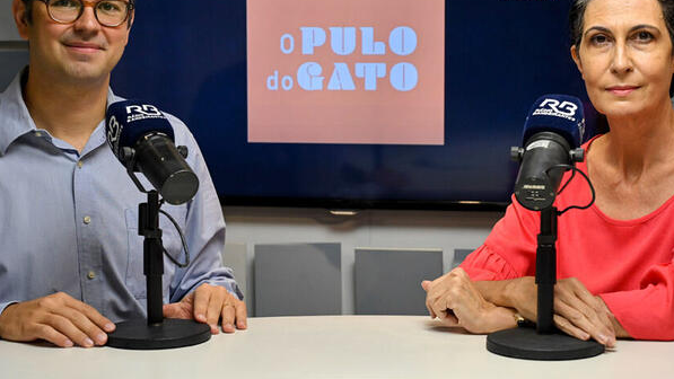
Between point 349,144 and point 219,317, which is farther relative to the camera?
point 349,144

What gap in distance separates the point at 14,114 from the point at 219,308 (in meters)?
0.68

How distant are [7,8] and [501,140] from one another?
2000 millimetres

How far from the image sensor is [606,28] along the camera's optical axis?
2.01 metres

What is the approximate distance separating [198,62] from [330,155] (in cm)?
63

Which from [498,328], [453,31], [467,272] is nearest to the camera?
[498,328]

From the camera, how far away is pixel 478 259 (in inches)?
83.1

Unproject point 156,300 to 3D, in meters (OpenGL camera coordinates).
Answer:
(-0.34, -0.21, -1.71)

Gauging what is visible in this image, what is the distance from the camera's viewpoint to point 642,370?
1489 millimetres

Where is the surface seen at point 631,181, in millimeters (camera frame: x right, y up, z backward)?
(683, 20, -2108)

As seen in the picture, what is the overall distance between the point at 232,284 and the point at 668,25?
3.78ft

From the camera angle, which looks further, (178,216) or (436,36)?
(436,36)

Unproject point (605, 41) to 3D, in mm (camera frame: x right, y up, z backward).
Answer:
(602, 333, -2030)

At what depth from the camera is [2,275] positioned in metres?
1.96

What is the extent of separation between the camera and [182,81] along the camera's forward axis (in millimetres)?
3517

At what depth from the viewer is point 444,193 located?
3.45 metres

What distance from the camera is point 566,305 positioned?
1.67 m

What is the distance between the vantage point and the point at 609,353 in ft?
5.25

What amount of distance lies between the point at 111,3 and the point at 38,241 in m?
0.56

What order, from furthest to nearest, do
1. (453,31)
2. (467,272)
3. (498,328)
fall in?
1. (453,31)
2. (467,272)
3. (498,328)

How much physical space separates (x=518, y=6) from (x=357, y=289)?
1238mm

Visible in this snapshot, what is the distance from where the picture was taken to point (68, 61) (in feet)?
6.46

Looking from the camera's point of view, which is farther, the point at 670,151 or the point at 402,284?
the point at 402,284
